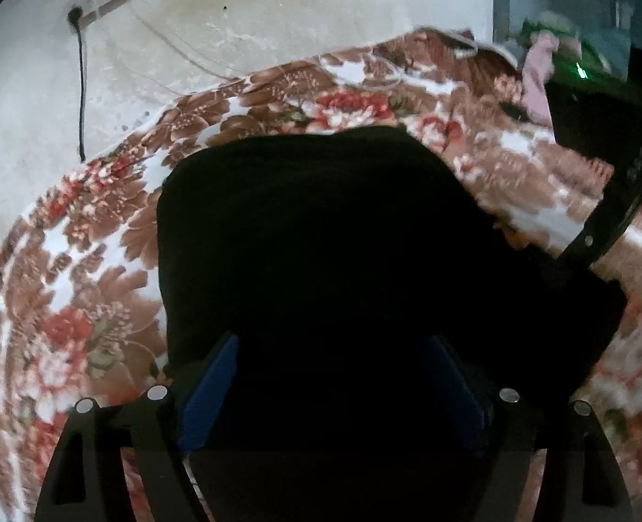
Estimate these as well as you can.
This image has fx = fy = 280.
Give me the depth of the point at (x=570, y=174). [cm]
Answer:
It's 34.0 centimetres away.
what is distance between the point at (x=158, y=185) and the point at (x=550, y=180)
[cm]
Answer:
It's about 67.2 centimetres.
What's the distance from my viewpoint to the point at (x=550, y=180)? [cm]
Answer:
About 33.6 centimetres from the camera.
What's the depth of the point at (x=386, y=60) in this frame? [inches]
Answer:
Depth: 23.0 inches.
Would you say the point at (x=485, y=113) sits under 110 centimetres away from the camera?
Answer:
Yes.
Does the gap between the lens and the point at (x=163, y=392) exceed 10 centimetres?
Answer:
No.
